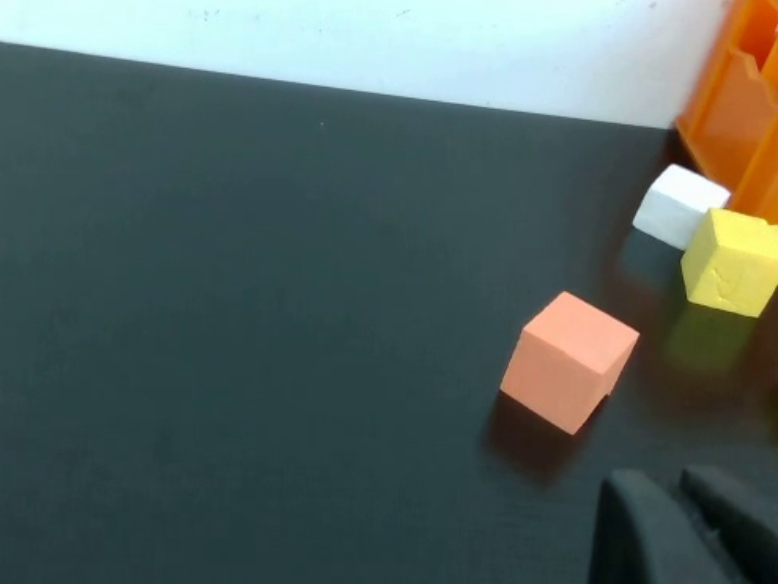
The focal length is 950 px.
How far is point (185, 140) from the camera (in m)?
0.54
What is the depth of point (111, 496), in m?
0.34
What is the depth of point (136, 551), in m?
0.33
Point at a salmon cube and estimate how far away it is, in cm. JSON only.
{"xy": [567, 359], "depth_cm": 38.9}
